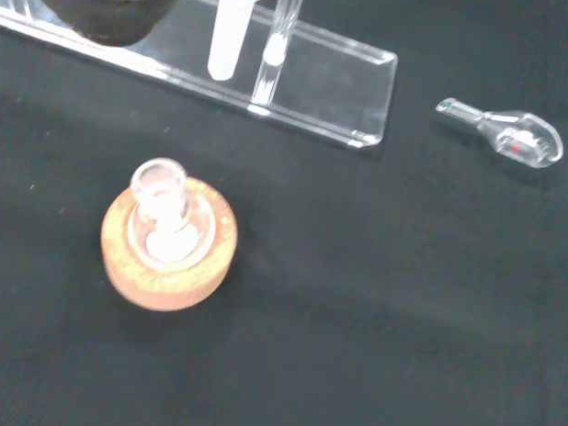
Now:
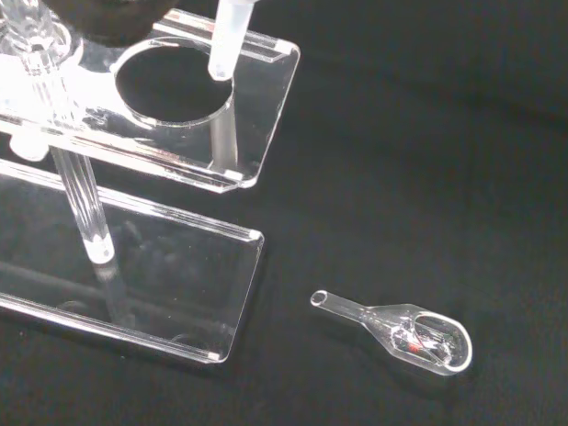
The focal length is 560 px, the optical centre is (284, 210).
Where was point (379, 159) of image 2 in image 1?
[475, 12]
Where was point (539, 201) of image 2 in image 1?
out of view
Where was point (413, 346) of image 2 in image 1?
[515, 145]
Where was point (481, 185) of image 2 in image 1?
[555, 40]
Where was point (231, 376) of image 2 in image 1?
[381, 156]
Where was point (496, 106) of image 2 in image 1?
out of view
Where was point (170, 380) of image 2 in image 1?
[336, 154]
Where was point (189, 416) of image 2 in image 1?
[354, 178]
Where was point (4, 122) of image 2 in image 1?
out of view
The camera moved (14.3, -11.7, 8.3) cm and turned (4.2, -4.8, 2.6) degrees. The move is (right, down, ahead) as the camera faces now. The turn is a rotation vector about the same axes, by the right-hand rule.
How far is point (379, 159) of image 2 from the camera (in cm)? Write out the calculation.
Match in image 1: (475, 12)
Lens distortion: small
With the camera's turn undone = (475, 12) rotated by (-4.2, 4.8, -2.6) degrees = (515, 42)
Disparity in x = 515 - 379 = 136 px
Pixels from centre = 515 - 284 = 231 px
Depth = (focal length * move right - pixels from centre * move ahead) / disparity = (560 * 14.3 - 231 * 8.3) / 136 = (8008 - 1917.3) / 136 = 6090.7 / 136 = 44.8 cm
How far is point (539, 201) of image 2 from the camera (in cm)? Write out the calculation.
Match in image 1: out of view, so can't triangulate
Depth ~ 44.9 cm
